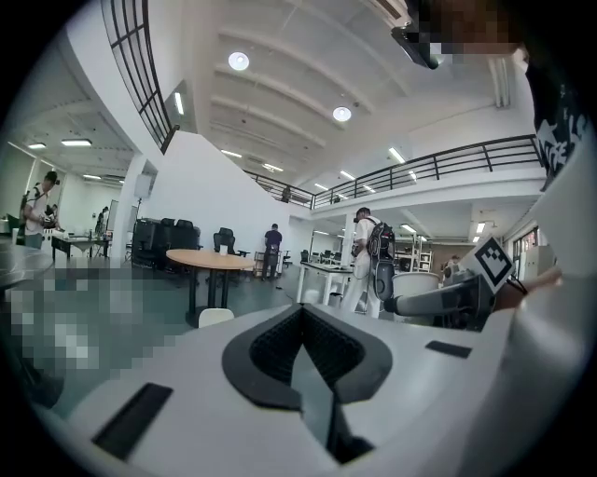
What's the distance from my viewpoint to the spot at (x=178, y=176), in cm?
269.0
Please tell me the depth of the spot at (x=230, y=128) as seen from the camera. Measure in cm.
516.4
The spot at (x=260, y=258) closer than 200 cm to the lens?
No.
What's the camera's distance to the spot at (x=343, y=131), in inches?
200.1
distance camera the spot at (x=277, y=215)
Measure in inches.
161.3
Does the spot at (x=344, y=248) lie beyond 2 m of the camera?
Yes.
